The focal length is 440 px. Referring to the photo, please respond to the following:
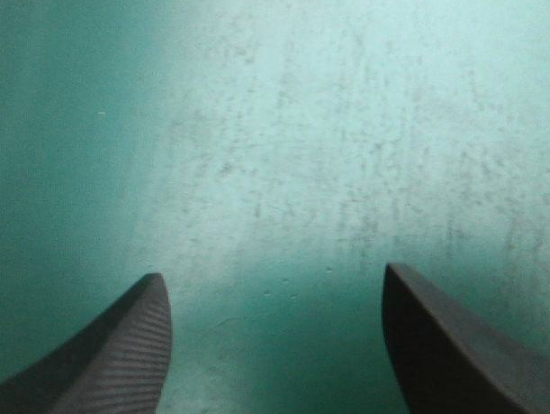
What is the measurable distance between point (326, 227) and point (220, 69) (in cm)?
12.3

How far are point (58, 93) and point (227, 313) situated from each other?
156 mm

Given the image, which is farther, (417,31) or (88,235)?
(417,31)

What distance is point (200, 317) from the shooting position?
0.822ft

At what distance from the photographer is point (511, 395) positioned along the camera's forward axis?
6.4 cm

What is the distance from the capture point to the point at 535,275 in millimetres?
331

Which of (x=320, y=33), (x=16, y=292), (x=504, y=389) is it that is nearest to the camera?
(x=504, y=389)

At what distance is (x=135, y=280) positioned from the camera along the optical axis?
24.3 cm

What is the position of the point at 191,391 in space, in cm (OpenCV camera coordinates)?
(-4.4, 9.7, 24.2)

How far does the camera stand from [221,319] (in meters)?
0.254

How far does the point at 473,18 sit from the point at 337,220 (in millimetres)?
216

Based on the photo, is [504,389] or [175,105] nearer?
[504,389]

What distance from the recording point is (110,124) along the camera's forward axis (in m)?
0.254

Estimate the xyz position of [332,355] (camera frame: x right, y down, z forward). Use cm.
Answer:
(3.4, 8.8, 27.1)

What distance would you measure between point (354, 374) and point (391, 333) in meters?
0.173

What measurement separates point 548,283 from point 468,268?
7.0 cm

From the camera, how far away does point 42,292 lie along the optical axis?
22.7cm

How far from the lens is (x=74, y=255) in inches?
9.26

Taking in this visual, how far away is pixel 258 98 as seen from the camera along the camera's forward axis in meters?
0.288

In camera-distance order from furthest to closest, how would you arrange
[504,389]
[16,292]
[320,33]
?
[320,33] → [16,292] → [504,389]

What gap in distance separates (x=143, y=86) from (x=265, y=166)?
3.48 inches

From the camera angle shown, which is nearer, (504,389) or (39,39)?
(504,389)

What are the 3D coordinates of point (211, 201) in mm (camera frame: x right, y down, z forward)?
(-38, -3, 265)
